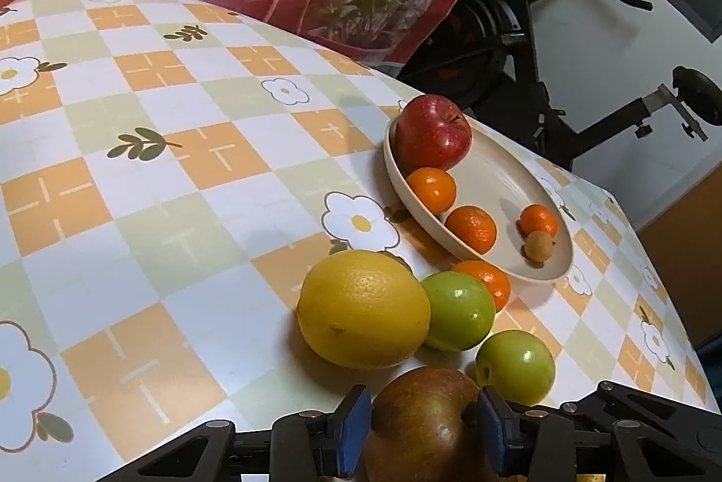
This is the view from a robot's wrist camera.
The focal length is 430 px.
more distant of the beige plate / the brown apple at (425, 461):
the beige plate
the large lemon at (362, 313) grasp width:
6.0 cm
sensor-to-large lemon at (362, 313) distance:
17.3 cm
